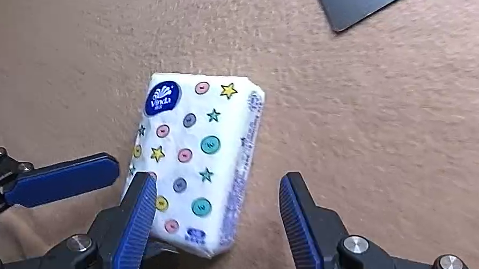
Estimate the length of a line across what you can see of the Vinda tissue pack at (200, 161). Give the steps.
Actual size ≈ 5.4 cm
Opposite edges: (134, 147), (248, 172)
Size in pixels = √((248 - 134)² + (172 - 147)²) = 117 px
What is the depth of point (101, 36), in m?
0.24
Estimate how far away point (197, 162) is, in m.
0.14
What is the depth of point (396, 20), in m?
0.14
